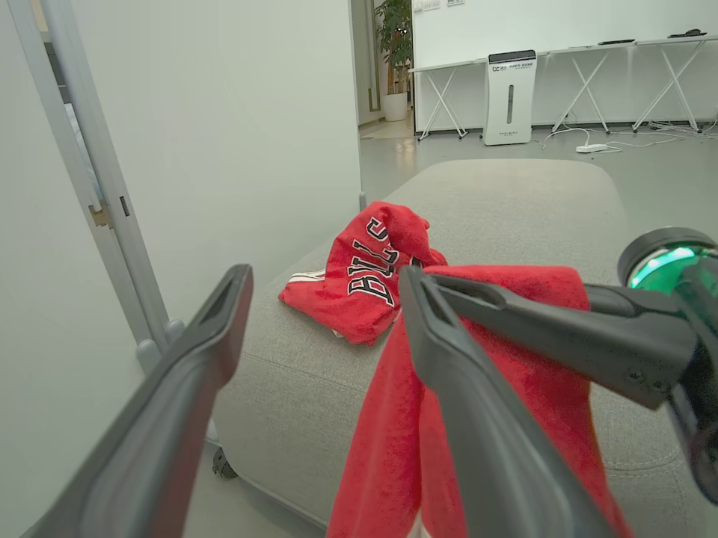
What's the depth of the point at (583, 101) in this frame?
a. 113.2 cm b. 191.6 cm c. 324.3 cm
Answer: c.
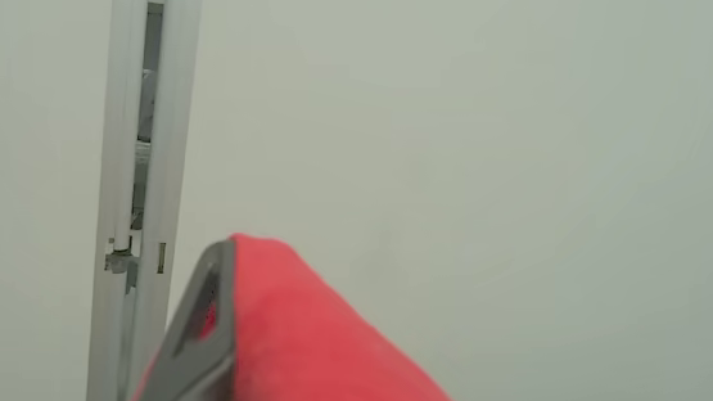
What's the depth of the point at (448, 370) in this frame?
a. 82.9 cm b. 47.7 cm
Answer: a.
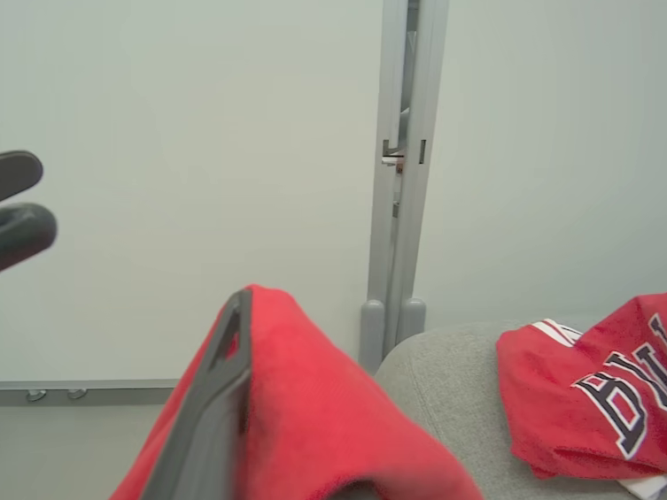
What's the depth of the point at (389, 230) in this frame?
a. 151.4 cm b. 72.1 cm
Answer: b.
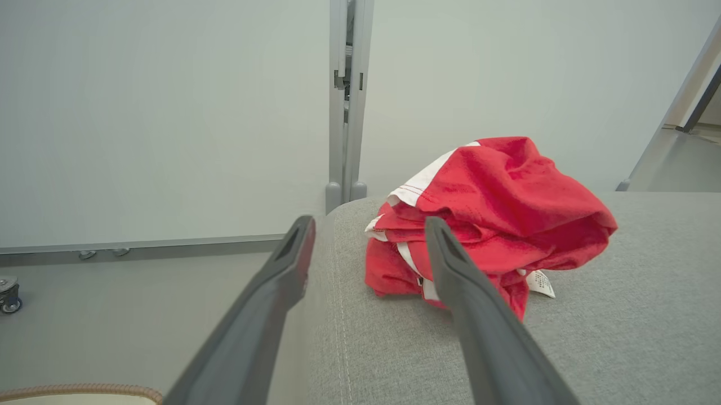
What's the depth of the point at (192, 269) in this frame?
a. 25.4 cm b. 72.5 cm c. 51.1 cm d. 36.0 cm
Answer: b.
